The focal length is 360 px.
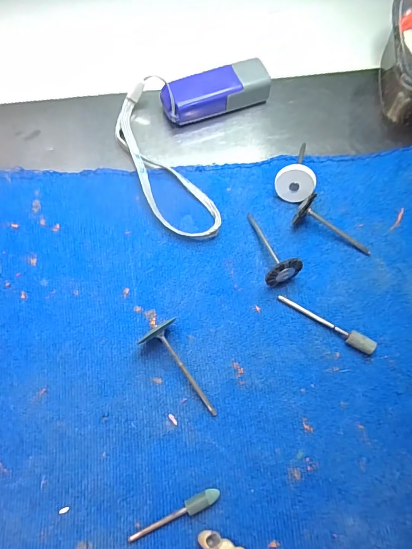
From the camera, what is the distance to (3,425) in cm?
15.2

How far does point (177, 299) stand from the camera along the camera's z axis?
0.179m

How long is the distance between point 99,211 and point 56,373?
0.087 meters

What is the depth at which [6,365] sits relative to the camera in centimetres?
16.2

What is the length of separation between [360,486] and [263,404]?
0.052 meters

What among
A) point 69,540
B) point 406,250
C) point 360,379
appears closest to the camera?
point 69,540

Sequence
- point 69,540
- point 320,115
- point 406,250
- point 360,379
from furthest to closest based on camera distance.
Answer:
point 320,115, point 406,250, point 360,379, point 69,540

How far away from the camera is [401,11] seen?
0.719 ft

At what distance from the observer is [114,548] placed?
0.445 ft

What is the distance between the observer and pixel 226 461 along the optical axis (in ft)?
0.494

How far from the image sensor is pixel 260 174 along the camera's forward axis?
0.688 ft

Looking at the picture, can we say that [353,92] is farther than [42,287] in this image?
Yes

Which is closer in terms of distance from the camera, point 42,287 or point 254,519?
point 254,519

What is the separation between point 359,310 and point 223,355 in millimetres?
71

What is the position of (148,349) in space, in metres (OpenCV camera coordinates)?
(-0.027, 0.036, 0.168)

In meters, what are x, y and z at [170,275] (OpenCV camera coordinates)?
(-0.018, 0.001, 0.184)

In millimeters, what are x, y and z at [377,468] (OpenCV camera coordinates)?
(74, 84, 152)

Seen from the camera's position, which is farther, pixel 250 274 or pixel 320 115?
pixel 320 115

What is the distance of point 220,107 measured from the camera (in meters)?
0.221

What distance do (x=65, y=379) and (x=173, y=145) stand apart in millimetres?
141

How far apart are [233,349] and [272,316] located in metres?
0.026

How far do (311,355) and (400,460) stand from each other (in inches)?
2.26

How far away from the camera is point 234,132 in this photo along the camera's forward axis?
22.5 cm
